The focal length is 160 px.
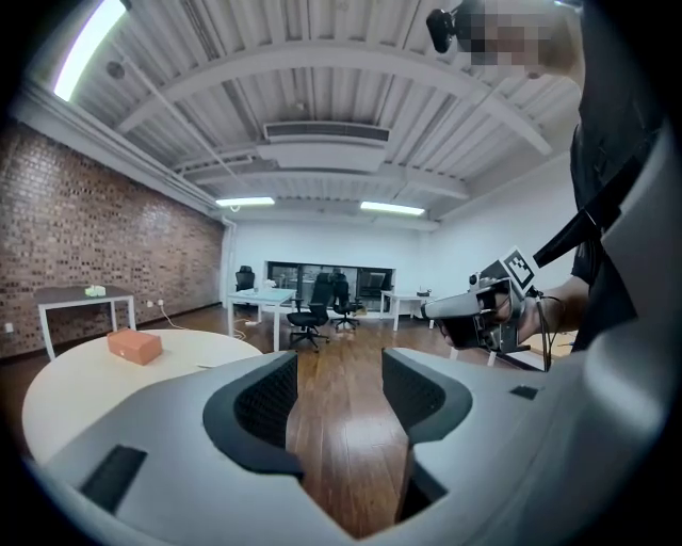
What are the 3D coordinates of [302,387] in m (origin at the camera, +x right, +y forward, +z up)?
(-0.373, 1.375, -1.152)

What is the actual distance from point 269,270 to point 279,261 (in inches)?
17.58

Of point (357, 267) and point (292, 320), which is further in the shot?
point (357, 267)

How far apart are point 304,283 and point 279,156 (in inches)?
124.68

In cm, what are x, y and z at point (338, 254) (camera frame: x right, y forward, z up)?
(-3.9, 428.7, 46.5)

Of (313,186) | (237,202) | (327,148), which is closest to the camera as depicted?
(327,148)

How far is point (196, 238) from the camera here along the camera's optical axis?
3.018m

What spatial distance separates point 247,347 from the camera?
2.389 ft

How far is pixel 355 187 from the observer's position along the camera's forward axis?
3302 millimetres

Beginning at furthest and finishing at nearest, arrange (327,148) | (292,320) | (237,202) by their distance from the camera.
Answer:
(237,202)
(292,320)
(327,148)

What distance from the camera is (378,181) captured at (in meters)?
2.476

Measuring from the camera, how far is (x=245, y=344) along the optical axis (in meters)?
0.746

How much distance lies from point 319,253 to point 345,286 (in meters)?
1.537

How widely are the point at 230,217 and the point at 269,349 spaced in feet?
11.019

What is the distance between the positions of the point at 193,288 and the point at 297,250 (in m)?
2.799

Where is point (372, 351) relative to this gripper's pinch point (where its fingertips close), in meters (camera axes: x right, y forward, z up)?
(0.488, 2.168, -1.161)

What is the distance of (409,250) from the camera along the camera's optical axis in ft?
14.374

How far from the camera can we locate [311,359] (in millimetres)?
1932

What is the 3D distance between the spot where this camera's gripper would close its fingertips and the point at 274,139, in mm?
2295

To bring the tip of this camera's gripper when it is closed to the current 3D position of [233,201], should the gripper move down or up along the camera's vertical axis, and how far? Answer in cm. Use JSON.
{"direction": "up", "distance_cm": 140.8}

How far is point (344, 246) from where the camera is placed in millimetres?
4297

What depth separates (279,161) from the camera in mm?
1938

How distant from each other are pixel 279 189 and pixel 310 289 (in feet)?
8.789

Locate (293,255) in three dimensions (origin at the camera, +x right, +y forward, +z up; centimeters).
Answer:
(-124.3, 422.9, 43.8)

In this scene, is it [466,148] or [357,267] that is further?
[357,267]

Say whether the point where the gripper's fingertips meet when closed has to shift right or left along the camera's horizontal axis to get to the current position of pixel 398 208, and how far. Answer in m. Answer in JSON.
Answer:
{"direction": "right", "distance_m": 1.101}
